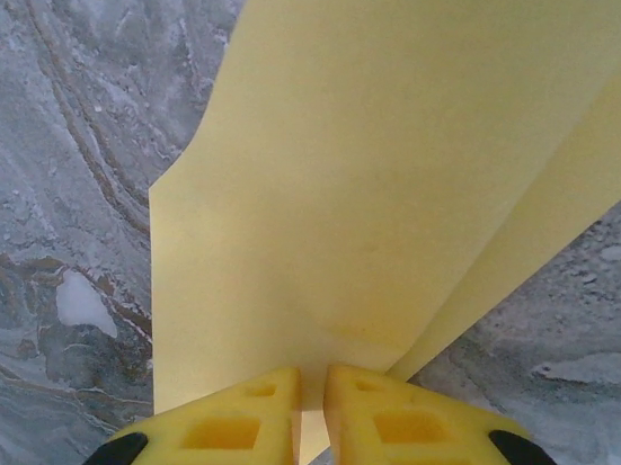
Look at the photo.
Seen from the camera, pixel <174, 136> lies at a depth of 91 millimetres.
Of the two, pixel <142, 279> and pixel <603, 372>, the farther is pixel <142, 279>.
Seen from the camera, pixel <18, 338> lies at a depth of 135 millimetres.
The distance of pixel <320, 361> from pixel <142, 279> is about 47 millimetres.
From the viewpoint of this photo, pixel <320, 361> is 95 millimetres away.
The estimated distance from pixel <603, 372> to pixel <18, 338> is 151 millimetres.
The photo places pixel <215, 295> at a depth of 100 millimetres.
